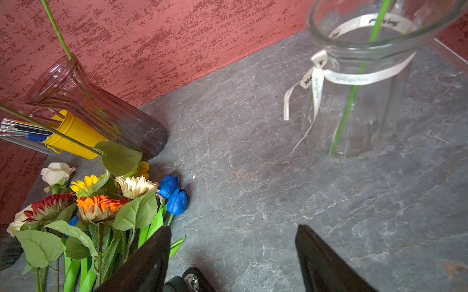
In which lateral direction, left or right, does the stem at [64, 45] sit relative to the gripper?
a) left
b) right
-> a)
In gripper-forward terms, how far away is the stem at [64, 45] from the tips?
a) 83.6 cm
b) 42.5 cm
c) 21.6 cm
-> c)
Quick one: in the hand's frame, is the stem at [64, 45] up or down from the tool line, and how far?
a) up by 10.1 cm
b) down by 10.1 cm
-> a)
